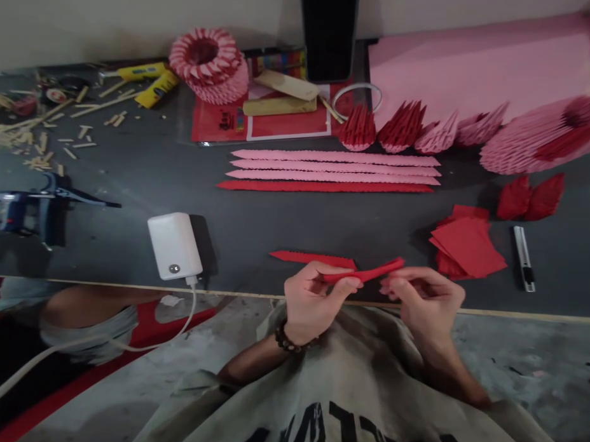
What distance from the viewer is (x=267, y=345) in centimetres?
28.7

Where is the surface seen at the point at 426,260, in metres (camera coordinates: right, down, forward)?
(0.212, 0.085, 0.305)

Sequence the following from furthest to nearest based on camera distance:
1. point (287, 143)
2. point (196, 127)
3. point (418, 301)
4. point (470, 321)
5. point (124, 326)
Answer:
point (470, 321), point (124, 326), point (196, 127), point (287, 143), point (418, 301)

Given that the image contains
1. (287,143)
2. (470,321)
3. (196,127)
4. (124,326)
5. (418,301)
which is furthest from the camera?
(470,321)

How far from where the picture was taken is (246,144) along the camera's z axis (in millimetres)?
387

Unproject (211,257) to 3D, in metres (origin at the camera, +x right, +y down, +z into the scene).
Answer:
(-0.152, 0.091, 0.380)

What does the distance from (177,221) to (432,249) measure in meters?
0.435

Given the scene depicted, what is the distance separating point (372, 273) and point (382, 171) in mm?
221

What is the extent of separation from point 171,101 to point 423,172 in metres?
0.503

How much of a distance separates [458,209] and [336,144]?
0.245 meters

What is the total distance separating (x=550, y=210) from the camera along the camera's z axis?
0.262 metres

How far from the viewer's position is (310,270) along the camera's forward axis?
24.2 cm

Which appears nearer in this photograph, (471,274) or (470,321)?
(471,274)

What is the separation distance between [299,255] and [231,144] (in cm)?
29.9

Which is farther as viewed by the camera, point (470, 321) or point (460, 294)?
point (470, 321)

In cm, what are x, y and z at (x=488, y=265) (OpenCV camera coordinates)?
(28.7, 8.7, 27.2)

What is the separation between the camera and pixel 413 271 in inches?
9.12

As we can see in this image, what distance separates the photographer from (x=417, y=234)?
1.012 feet

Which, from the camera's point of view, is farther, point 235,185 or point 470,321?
point 470,321

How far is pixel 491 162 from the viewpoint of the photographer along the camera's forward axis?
0.875 ft

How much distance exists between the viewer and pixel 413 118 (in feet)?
0.829

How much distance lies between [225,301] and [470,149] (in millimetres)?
1281

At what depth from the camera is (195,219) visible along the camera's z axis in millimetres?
392
